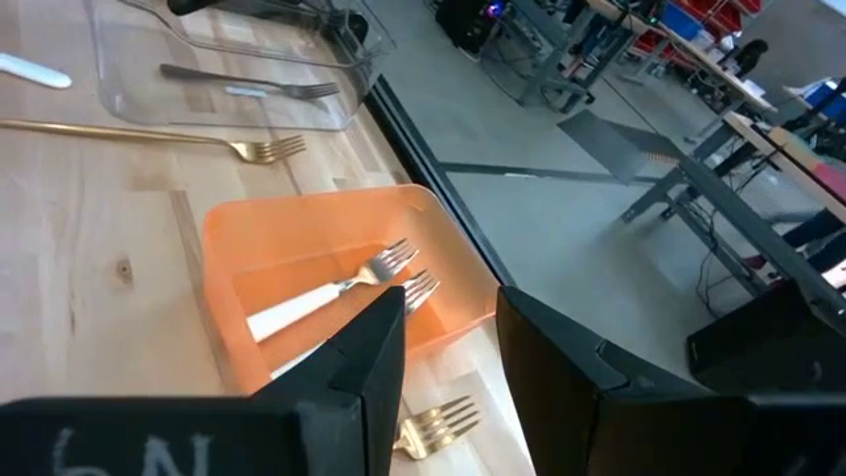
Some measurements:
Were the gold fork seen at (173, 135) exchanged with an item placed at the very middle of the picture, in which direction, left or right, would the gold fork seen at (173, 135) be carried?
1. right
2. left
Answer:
1. right
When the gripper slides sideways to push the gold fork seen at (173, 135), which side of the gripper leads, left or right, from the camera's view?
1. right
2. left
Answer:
2. left
